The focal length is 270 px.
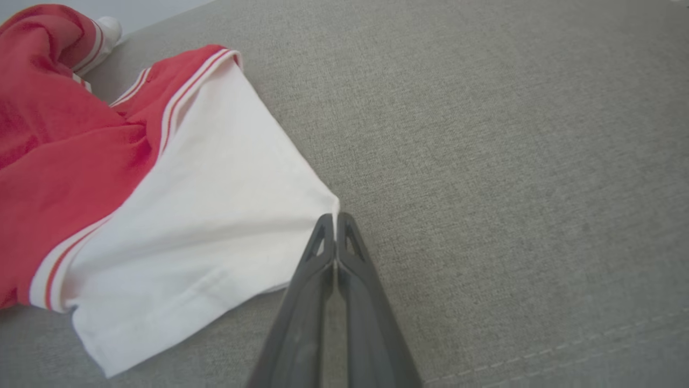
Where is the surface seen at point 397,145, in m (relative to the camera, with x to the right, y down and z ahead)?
(0.025, -0.033, 0.126)

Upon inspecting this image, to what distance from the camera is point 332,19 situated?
0.652 feet

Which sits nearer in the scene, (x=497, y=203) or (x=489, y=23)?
(x=497, y=203)

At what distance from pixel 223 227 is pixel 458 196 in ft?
0.355

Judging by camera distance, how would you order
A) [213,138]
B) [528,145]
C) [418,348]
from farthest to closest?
[213,138]
[528,145]
[418,348]

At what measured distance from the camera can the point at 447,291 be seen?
101mm

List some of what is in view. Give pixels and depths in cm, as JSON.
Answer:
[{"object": "white sleeve", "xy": [204, 216], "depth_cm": 12.5}]

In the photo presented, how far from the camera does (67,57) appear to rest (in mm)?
204

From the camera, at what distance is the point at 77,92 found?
159mm

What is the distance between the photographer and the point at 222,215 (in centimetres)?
12.5

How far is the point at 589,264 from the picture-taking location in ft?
0.322

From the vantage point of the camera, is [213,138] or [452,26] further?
[452,26]

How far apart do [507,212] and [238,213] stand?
12.0 cm

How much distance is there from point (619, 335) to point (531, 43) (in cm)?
15.3

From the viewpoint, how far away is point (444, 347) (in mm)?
95

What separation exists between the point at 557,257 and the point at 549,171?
3.8 cm

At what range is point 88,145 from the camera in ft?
0.459

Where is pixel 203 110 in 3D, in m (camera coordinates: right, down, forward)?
(-0.081, -0.059, 0.147)
